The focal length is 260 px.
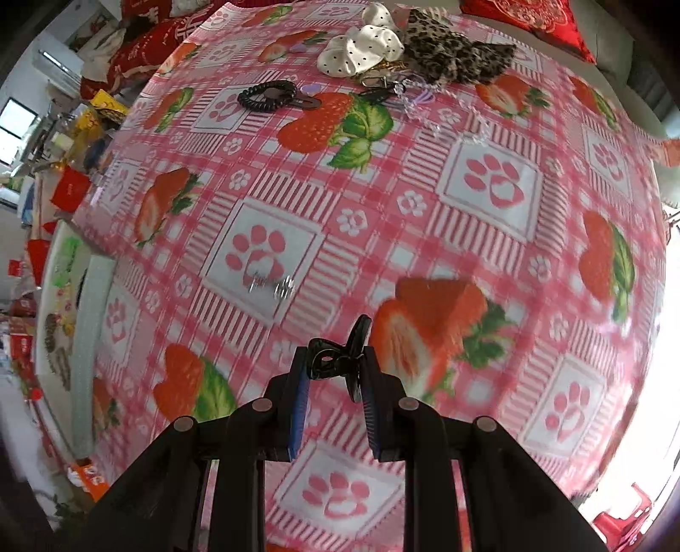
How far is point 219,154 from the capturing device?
0.19 meters

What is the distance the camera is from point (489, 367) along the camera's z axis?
5.24 inches

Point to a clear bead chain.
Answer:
(442,114)

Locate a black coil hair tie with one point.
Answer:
(267, 96)

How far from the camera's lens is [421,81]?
0.526ft

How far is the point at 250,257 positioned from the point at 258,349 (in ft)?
0.20

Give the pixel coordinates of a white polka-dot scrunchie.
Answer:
(361, 51)

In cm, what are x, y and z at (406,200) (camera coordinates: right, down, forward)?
(4.7, -5.8, 15.8)

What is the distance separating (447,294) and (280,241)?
0.366 ft

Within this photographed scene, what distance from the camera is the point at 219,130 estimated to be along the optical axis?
20.0 cm

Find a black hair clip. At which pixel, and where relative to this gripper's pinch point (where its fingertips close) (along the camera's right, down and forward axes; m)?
(340,361), offset (0.002, -0.004, -0.013)

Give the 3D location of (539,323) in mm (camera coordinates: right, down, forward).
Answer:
(132, 22, 129)

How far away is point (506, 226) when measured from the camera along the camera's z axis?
14.2 centimetres

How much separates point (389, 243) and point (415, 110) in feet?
0.38

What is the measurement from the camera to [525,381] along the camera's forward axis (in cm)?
12.6

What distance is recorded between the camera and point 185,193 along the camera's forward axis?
19.6cm

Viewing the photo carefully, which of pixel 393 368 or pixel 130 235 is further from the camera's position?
pixel 130 235

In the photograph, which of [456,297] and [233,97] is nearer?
[456,297]

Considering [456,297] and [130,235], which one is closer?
[456,297]

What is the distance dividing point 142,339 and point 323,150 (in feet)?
0.72

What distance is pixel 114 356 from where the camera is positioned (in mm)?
193

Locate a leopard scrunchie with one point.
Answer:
(454, 55)
